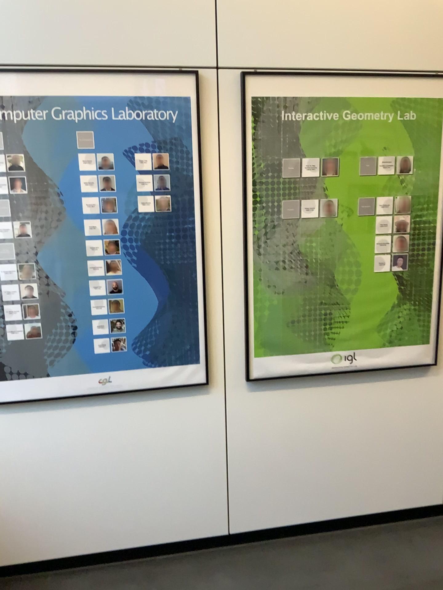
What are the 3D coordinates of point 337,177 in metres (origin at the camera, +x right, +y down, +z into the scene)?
(0.49, -0.47, 2.08)

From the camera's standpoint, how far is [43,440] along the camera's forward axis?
2.10 m

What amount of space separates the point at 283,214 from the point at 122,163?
69cm

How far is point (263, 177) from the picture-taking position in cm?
203

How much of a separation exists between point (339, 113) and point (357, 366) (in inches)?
44.1

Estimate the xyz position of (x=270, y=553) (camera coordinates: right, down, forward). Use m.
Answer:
(0.23, 1.25, 2.31)

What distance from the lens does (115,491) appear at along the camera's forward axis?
220cm

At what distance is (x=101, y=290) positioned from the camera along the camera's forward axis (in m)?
2.00

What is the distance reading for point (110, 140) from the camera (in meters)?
1.90

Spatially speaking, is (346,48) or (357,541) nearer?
(346,48)

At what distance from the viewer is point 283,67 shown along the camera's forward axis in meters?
1.98

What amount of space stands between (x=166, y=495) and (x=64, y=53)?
6.25 ft

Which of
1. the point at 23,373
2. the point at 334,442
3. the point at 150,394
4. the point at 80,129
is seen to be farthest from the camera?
the point at 334,442

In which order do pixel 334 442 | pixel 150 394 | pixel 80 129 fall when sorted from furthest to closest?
1. pixel 334 442
2. pixel 150 394
3. pixel 80 129

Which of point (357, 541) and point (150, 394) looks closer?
point (150, 394)

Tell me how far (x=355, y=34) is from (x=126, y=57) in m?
0.93

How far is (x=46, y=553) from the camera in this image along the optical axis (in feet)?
7.22

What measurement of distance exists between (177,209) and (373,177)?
2.80 feet

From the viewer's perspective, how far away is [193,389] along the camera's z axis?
2184mm

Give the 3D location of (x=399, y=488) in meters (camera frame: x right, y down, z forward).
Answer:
(0.90, 1.00, 2.47)

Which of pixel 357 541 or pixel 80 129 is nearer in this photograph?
pixel 80 129

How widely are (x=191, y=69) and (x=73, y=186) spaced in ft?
2.13

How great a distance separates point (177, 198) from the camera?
6.53 feet
